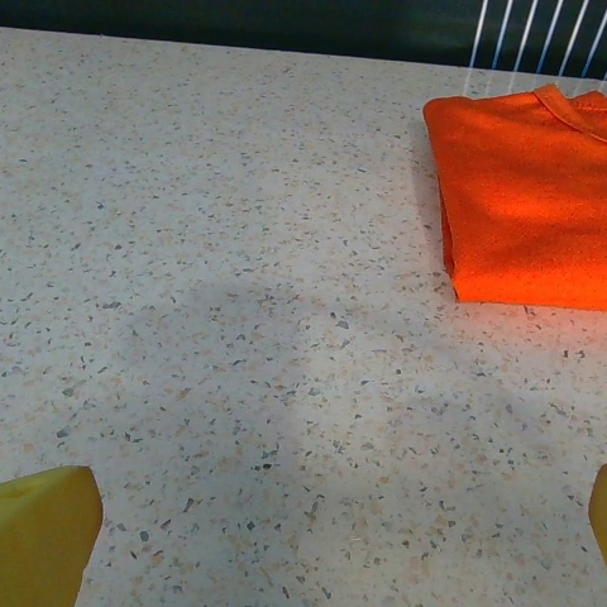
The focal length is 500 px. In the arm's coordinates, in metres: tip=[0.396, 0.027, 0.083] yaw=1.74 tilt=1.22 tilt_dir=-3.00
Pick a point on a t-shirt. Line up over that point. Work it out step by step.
T-shirt: pixel (588, 209)
Going straight down, the gripper lands at: (331, 593)
Gap right in the picture ≈ 0.114 m
Gap up in the picture ≈ 0.145 m
Picture right, in the arm's axes = (cos(yaw), sin(yaw)) = (cos(1.74), sin(1.74)) = (-0.168, 0.986)
Picture up, in the arm's axes = (-sin(yaw), cos(yaw)) = (-0.986, -0.168)
Move = gap right × picture right + gap up × picture up = 0.114 × (-0.168, 0.986) + 0.145 × (-0.986, -0.168) = (-0.162, 0.088) m
Goal = tip + move = (0.396, 0.027) + (-0.162, 0.088) = (0.234, 0.115) m
Length of the move = √((-0.162)² + 0.088²) = 0.184 m
Lined up already (within 0.02 m)? 0.184 ≥ 0.02, so no
